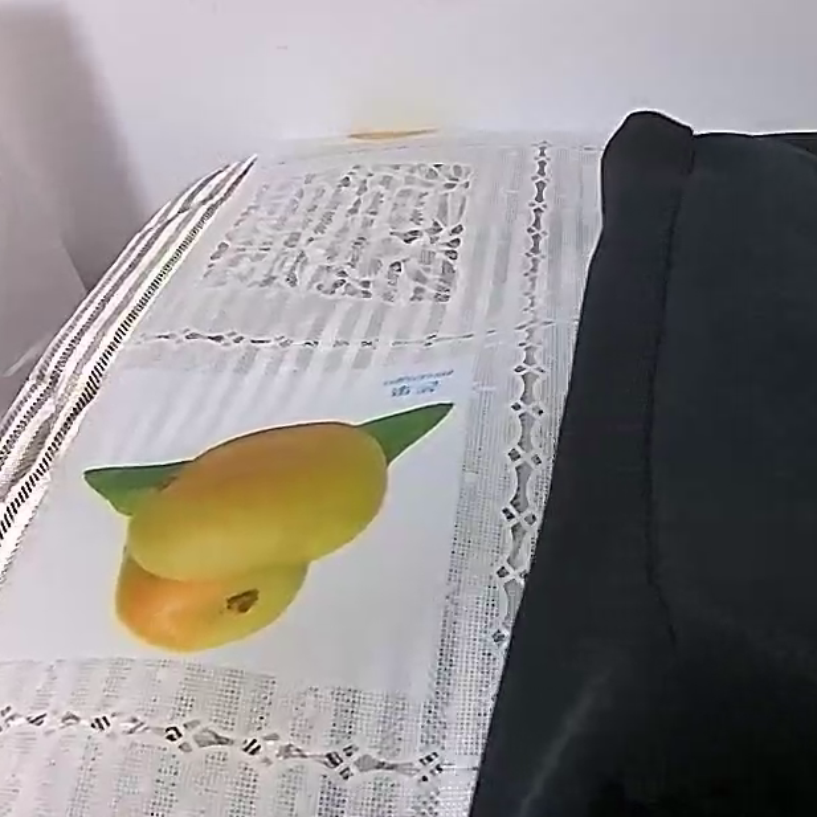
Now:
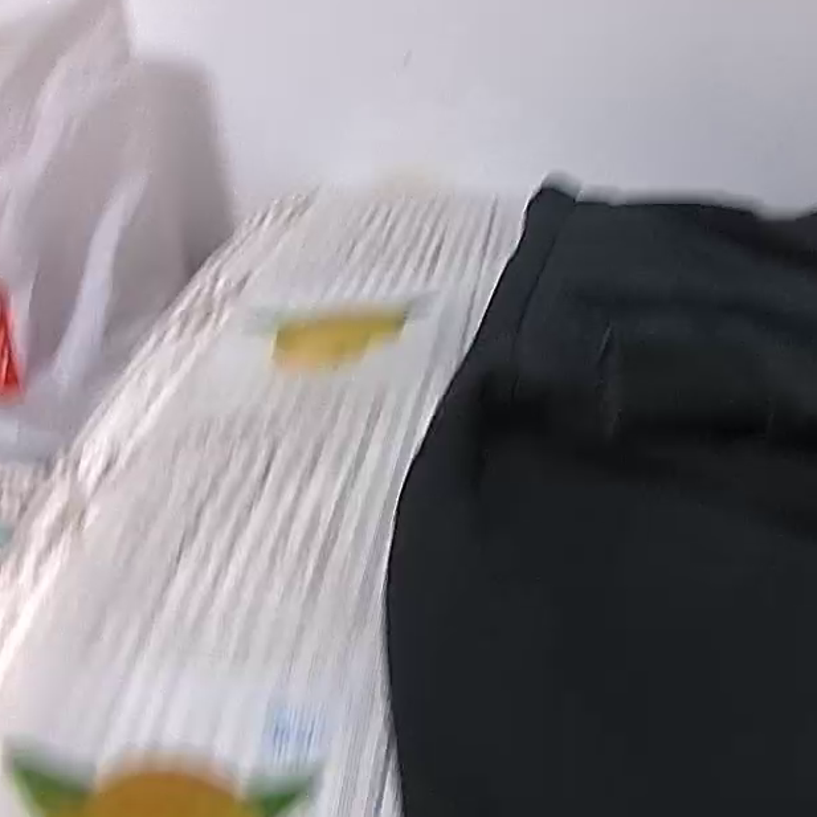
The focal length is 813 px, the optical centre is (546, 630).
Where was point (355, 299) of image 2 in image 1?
[290, 395]
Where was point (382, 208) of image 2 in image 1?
[351, 179]
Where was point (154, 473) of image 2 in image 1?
out of view
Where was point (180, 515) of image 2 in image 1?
out of view
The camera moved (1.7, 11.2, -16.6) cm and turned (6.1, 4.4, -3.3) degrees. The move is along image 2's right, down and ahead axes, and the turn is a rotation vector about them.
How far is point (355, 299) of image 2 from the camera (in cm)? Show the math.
Match in image 1: (290, 395)
Lens distortion: too large to triangulate
Depth by eye ≈ 34.4 cm
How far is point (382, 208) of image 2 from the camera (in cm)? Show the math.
Match in image 1: (351, 179)
Lens distortion: too large to triangulate
Depth by eye ≈ 42.9 cm
